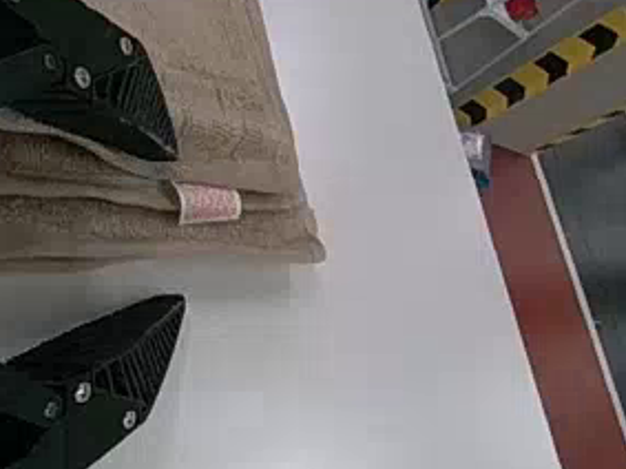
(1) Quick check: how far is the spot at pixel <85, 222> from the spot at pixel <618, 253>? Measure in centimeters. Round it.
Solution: 388 cm
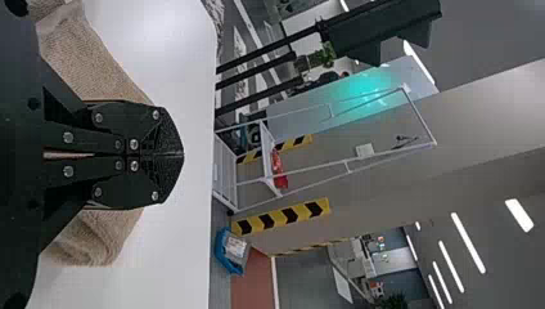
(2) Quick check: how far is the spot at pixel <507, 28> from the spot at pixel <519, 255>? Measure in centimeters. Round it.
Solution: 285 cm
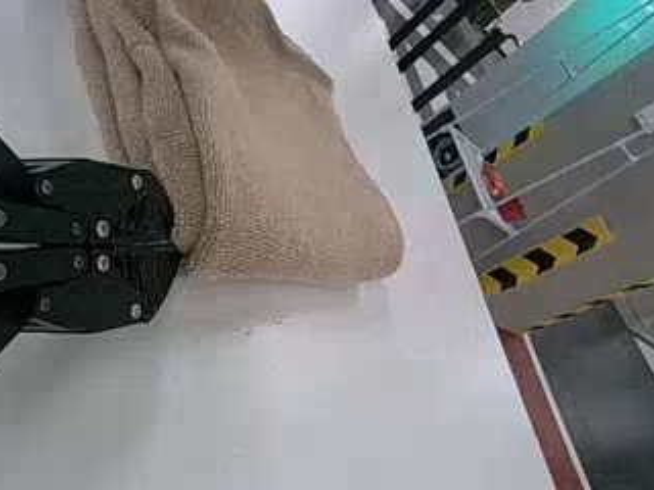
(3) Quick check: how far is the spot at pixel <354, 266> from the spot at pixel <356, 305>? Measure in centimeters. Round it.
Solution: 3 cm
